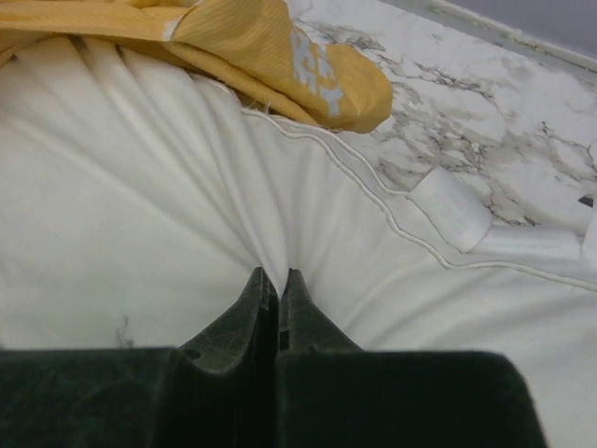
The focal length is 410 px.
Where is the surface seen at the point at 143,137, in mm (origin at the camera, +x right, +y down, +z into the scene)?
(-63, -35, 164)

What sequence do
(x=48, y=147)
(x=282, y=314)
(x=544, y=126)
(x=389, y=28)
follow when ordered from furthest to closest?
(x=389, y=28)
(x=544, y=126)
(x=48, y=147)
(x=282, y=314)

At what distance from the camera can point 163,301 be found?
14.9cm

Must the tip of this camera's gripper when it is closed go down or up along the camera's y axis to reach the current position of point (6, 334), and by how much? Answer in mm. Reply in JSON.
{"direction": "down", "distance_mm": 23}

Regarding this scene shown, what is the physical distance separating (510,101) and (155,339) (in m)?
0.48

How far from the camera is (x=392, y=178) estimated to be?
44.7cm

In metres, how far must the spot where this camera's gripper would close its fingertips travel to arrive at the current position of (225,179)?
0.04

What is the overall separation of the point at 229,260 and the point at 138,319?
4.0cm

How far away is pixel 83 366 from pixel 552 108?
546mm

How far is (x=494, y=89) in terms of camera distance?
18.75 inches

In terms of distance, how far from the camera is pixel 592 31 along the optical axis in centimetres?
46.2

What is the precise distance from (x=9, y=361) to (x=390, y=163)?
1.464ft

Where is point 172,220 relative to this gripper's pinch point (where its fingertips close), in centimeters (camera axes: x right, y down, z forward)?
(-4.2, -2.1, 0.5)

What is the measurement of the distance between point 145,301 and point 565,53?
55.8 cm

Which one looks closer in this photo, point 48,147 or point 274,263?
point 274,263

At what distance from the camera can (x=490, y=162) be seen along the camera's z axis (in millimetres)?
443

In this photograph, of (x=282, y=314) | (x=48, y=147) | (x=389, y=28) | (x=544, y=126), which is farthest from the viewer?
(x=389, y=28)

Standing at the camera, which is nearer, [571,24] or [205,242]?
[205,242]

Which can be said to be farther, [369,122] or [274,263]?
[369,122]

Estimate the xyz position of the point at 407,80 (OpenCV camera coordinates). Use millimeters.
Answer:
(132, -174, 491)

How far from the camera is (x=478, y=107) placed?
469 mm

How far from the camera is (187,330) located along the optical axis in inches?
5.70

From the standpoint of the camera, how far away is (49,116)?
0.18 metres

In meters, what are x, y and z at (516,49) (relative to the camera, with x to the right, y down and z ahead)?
(0.268, -0.214, 0.494)

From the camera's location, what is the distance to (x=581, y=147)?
0.44 m

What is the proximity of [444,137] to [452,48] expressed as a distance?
13.2cm

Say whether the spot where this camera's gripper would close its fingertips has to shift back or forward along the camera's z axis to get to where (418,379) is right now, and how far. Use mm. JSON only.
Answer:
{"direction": "back", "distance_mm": 117}
